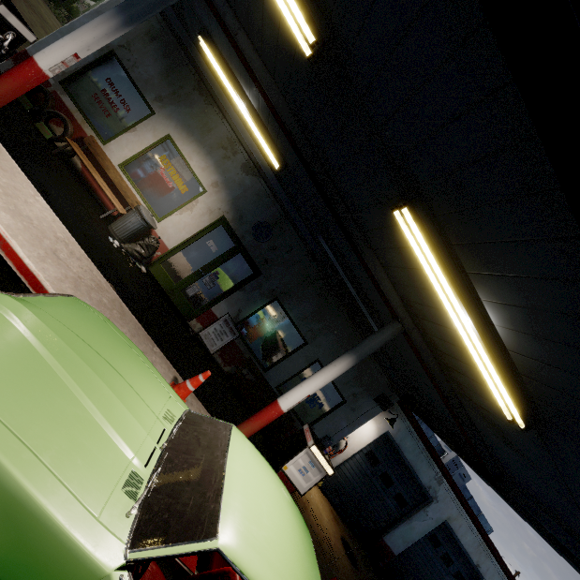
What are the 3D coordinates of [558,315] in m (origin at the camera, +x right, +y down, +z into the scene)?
(2.06, 0.20, 2.28)

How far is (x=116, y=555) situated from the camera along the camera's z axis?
1727mm

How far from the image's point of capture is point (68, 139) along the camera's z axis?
23.7 feet

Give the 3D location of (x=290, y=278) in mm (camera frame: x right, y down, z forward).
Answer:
(37, -324, 8776)

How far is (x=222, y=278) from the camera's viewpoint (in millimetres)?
8638

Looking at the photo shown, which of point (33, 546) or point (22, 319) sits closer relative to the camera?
point (33, 546)

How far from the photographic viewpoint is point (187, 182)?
8206 millimetres

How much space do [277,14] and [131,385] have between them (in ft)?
13.8

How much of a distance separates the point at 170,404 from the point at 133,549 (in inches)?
58.4

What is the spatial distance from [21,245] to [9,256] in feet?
0.59

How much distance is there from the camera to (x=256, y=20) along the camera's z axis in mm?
3881

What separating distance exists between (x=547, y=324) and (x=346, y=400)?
7.65m

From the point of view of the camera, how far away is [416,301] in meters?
4.57

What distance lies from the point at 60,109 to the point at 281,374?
9.09 meters

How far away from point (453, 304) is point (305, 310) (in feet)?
19.4

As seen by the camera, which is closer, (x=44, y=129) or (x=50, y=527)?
(x=50, y=527)

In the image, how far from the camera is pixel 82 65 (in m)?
7.57

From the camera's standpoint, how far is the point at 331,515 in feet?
33.0

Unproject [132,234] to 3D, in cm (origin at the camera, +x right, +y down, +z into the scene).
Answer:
(-396, -139, 761)

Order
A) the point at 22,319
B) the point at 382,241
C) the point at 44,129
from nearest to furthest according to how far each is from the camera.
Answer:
1. the point at 22,319
2. the point at 382,241
3. the point at 44,129

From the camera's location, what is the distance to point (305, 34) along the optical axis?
2706mm

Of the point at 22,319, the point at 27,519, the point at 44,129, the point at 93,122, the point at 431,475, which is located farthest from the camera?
the point at 431,475

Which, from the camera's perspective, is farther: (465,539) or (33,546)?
(465,539)
